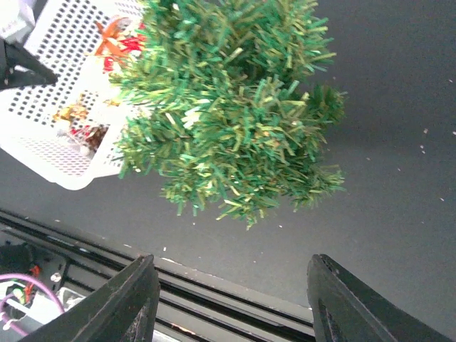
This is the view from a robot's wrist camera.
* **approach-axis distance from the jaw tips to the tree at column 226, row 126:** 8.4 centimetres.
* **vertical error from the tool axis to the tree at column 226, row 126, wrist view:** Up: 2.5 centimetres.
* **the tree at column 226, row 126 horizontal offset from tool tip:** Left: 0.3 centimetres.
